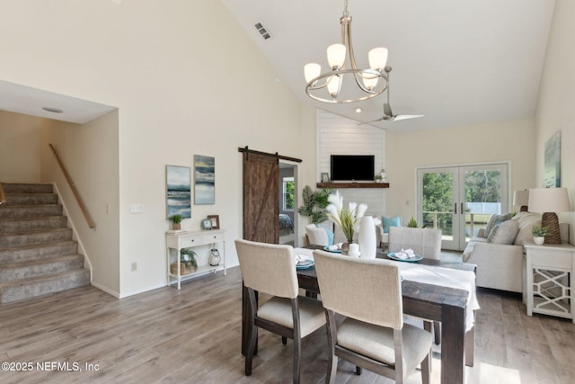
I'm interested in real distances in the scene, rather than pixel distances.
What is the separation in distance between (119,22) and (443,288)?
4564 millimetres

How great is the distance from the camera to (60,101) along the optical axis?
337 cm

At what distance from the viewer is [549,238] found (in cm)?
318

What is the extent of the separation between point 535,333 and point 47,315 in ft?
16.4

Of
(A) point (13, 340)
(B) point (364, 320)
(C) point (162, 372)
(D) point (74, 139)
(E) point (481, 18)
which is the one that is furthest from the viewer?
(D) point (74, 139)

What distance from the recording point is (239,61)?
543cm

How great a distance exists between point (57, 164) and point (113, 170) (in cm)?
241

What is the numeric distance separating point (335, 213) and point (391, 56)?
3774mm

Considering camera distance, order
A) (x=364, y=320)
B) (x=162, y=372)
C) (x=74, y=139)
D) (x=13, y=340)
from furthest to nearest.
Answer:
(x=74, y=139) → (x=13, y=340) → (x=162, y=372) → (x=364, y=320)

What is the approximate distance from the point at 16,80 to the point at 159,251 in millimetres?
2511

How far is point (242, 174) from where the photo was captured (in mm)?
5488

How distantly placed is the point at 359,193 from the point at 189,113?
14.9ft

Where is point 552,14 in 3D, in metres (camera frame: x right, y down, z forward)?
(3.42, -2.28, 3.68)

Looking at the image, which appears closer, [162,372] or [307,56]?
[162,372]

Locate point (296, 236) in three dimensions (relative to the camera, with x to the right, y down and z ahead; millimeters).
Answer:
(235, 1120, 7121)

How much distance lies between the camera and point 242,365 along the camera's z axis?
87.7 inches

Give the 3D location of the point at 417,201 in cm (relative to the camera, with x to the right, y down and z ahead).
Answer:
(320, 24, 704)

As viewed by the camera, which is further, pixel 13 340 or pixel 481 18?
pixel 481 18

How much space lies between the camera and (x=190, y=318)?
3.08 m

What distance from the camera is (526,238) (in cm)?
354

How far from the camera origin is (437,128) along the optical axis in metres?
6.79

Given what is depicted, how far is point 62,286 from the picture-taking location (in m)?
3.95

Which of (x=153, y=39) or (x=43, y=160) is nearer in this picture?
(x=153, y=39)
